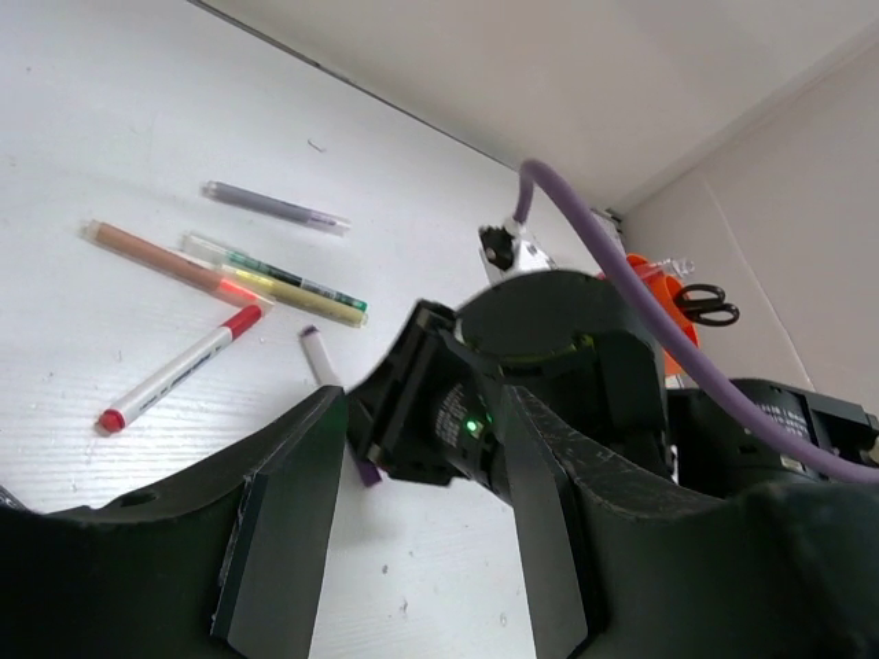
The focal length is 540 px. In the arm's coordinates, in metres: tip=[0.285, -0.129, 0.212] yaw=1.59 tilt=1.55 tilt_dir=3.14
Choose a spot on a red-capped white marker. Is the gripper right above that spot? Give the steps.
Red-capped white marker: pixel (166, 378)
Going straight down, the gripper lands at: (184, 555)
Gap right in the picture: about -0.037 m
Gap up in the picture: about 0.091 m
Picture right, in the arm's axes = (cos(yaw), sin(yaw)) = (cos(1.59), sin(1.59)) = (-0.019, 1.000)
Picture up, in the arm's axes = (-sin(yaw), cos(yaw)) = (-1.000, -0.019)
Move = gap right * picture right + gap up * picture up = -0.037 * (-0.019, 1.000) + 0.091 * (-1.000, -0.019) = (-0.090, -0.039) m
Goal = tip + move = (0.285, -0.129) + (-0.090, -0.039) = (0.195, -0.168) m
Length of the move = sqrt((-0.090)^2 + (-0.039)^2) = 0.098 m
Lined up (within 0.02 m)? 0.098 >= 0.02, so no
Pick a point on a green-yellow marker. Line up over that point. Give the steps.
Green-yellow marker: pixel (197, 246)
Going straight down, the gripper lands at: (184, 555)
Gap right in the picture: about -0.048 m (measured parallel to the ground, though from here the point appears right of the landing spot)
Gap up in the picture: about 0.191 m
Picture right, in the arm's axes = (cos(yaw), sin(yaw)) = (cos(1.59), sin(1.59)) = (-0.019, 1.000)
Picture up, in the arm's axes = (-sin(yaw), cos(yaw)) = (-1.000, -0.019)
Move = gap right * picture right + gap up * picture up = -0.048 * (-0.019, 1.000) + 0.191 * (-1.000, -0.019) = (-0.190, -0.052) m
Goal = tip + move = (0.285, -0.129) + (-0.190, -0.052) = (0.095, -0.181) m
Length of the move = sqrt((-0.190)^2 + (-0.052)^2) = 0.197 m
Lined up before moving (within 0.02 m)? 0.197 >= 0.02, so no
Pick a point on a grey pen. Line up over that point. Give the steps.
Grey pen: pixel (217, 191)
Going straight down, the gripper lands at: (184, 555)
Gap right in the picture: about -0.049 m (measured parallel to the ground, though from here the point appears right of the landing spot)
Gap up in the picture: about 0.246 m
Picture right, in the arm's axes = (cos(yaw), sin(yaw)) = (cos(1.59), sin(1.59)) = (-0.019, 1.000)
Picture up, in the arm's axes = (-sin(yaw), cos(yaw)) = (-1.000, -0.019)
Move = gap right * picture right + gap up * picture up = -0.049 * (-0.019, 1.000) + 0.246 * (-1.000, -0.019) = (-0.245, -0.054) m
Goal = tip + move = (0.285, -0.129) + (-0.245, -0.054) = (0.040, -0.183) m
Length of the move = sqrt((-0.245)^2 + (-0.054)^2) = 0.251 m
Lined up before moving (within 0.02 m)? 0.251 >= 0.02, so no
